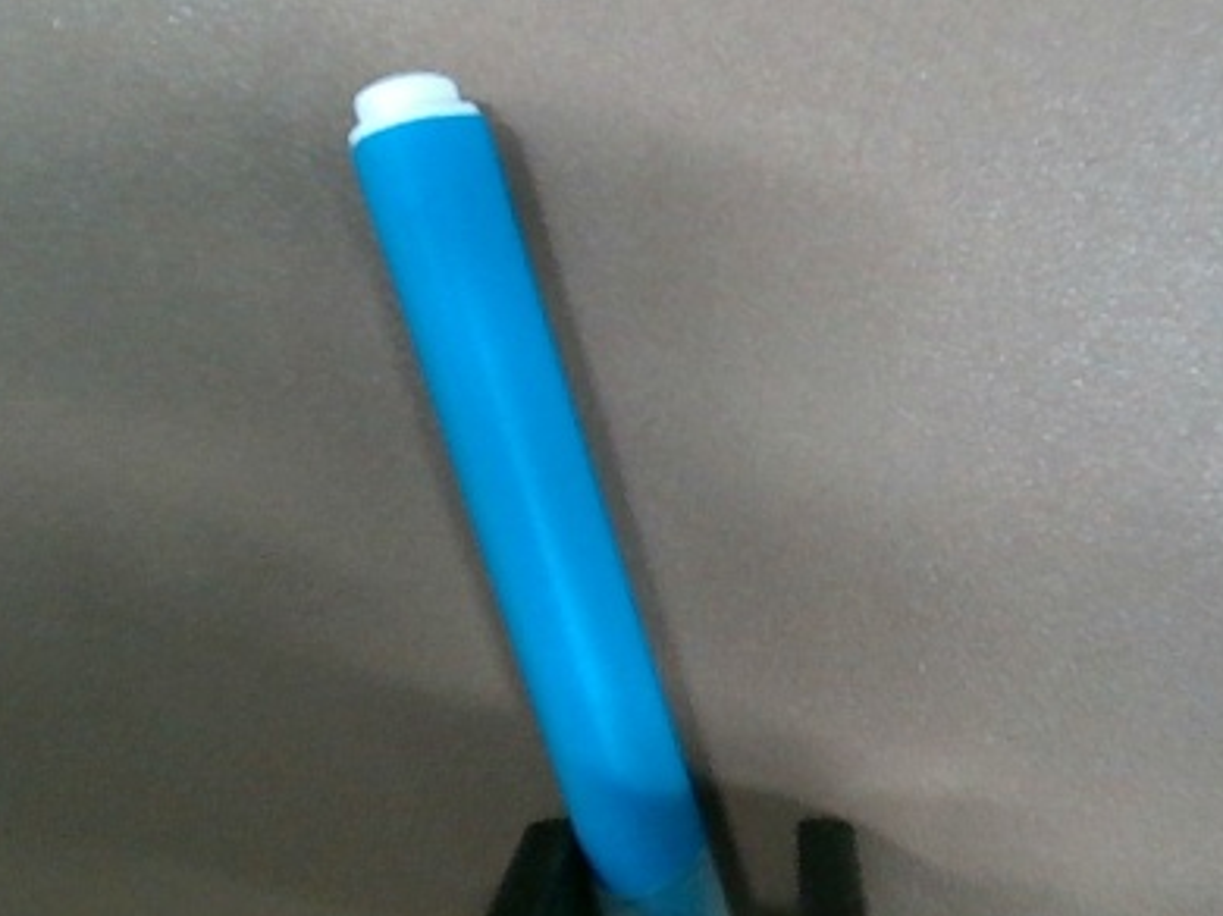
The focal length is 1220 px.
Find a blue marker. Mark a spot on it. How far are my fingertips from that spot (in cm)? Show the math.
Where the fingertips would meet: at (689, 889), depth ≈ 16.4 cm
Blue marker: at (424, 152), depth ≈ 13.1 cm
Ahead = object depth - fingertip depth = 13.1 - 16.4 = -3.3 cm
Right of the fingertips ≈ -2.6 cm
Down from the fingertips ≈ -9.2 cm
Total distance = sqrt(ahead^2 + right^2 + down^2) = sqrt((-3.3)^2 + (-2.6)^2 + (-9.2)^2) = 10.1 cm
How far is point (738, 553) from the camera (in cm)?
15.1
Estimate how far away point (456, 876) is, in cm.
15.6
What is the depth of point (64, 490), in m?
0.151
